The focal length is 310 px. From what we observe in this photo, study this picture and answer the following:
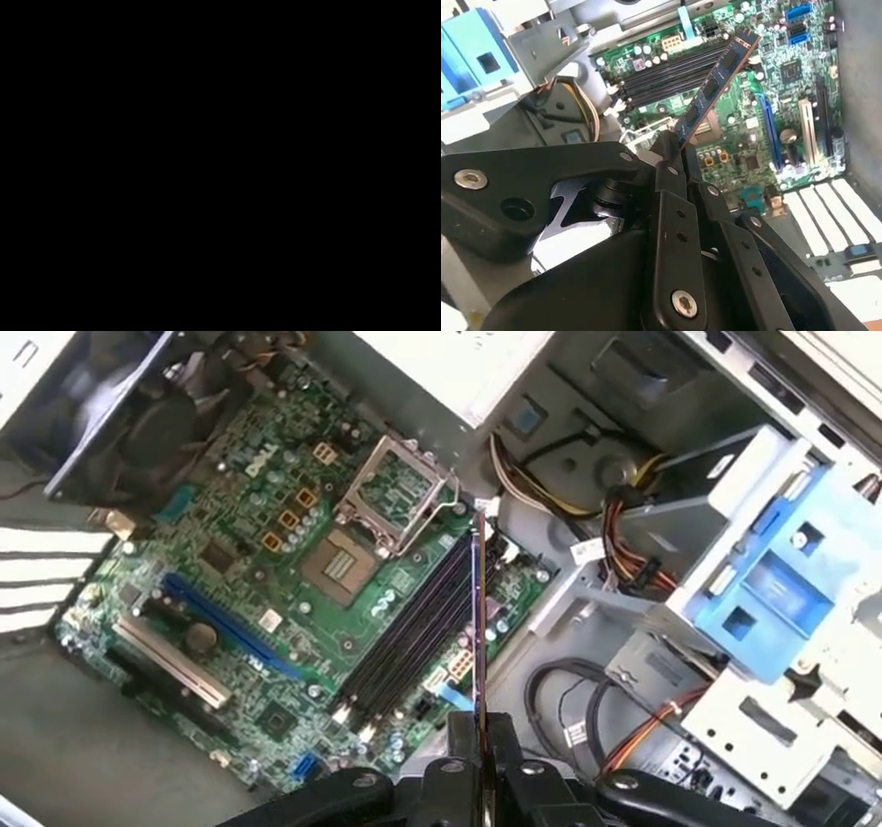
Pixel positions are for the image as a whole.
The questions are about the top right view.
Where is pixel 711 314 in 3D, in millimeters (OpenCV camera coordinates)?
(11, 34, 71)

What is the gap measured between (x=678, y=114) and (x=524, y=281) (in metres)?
0.313

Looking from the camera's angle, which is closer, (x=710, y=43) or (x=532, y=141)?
(x=710, y=43)

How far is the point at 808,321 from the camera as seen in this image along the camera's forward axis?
87 mm

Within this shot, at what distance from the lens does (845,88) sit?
336mm

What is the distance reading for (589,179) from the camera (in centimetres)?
9.6

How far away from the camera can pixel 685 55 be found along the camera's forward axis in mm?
325

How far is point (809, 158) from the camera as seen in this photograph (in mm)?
387

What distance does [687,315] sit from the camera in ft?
0.200

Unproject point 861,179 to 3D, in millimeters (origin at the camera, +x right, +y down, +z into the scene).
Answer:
(238, 17, 371)

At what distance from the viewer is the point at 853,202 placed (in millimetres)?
364

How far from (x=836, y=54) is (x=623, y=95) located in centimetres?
23.0

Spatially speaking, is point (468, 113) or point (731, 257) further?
point (468, 113)

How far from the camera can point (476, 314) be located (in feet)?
0.202

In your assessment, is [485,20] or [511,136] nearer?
[485,20]

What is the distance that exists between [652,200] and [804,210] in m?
0.337

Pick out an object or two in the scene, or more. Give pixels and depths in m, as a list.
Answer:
- ram (718, 85): 0.139 m

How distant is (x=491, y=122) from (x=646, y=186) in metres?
0.167
